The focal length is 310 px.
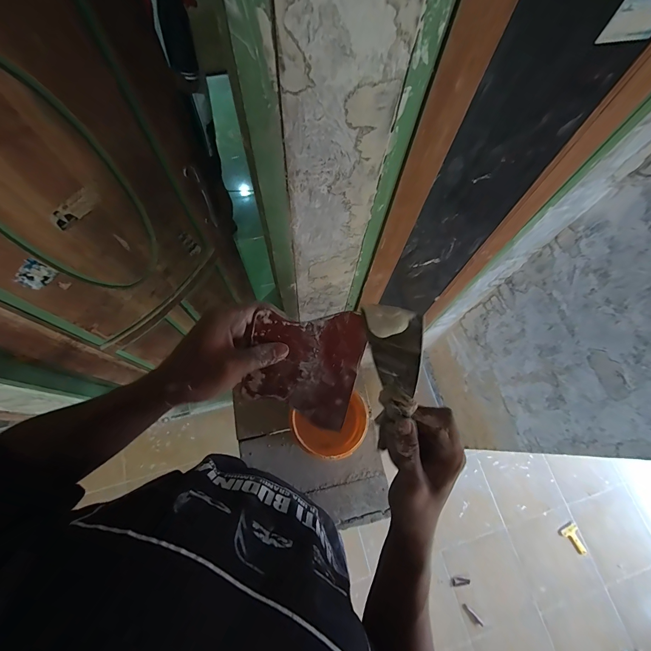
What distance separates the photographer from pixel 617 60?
1.412ft

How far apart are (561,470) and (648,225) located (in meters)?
1.61

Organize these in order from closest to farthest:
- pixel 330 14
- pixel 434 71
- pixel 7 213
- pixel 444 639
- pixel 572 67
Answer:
pixel 330 14, pixel 434 71, pixel 572 67, pixel 7 213, pixel 444 639

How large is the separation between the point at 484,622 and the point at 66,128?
2.43 metres

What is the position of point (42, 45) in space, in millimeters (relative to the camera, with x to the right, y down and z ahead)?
(-541, -536, 601)

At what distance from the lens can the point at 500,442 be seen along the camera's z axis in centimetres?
134.0

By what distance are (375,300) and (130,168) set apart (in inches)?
29.46

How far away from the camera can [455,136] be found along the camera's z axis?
0.47 m

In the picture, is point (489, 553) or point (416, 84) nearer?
point (416, 84)

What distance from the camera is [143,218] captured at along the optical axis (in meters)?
0.94

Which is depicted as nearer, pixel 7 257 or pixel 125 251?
pixel 7 257

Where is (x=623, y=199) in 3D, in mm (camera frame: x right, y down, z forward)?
(667, -281, 703)

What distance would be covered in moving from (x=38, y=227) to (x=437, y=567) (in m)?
2.12

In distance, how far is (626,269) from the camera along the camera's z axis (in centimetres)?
72.4

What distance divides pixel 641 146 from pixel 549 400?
74.5 cm

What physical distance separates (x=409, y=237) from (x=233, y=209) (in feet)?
5.34

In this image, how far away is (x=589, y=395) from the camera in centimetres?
88.8

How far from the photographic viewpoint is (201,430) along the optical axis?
68.96 inches

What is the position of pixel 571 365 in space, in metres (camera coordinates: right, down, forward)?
(0.730, 0.119, 0.933)

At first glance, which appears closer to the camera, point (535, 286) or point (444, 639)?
point (535, 286)

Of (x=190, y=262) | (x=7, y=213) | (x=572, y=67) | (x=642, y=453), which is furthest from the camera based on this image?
(x=190, y=262)

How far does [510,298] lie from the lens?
1.11 metres

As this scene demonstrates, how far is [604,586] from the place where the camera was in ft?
5.09
